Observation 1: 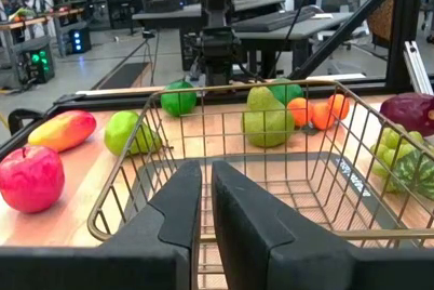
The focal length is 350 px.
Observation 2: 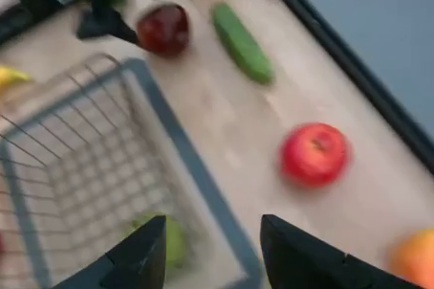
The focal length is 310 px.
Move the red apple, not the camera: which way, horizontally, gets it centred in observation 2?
Left.
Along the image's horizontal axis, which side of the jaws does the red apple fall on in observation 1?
Left.
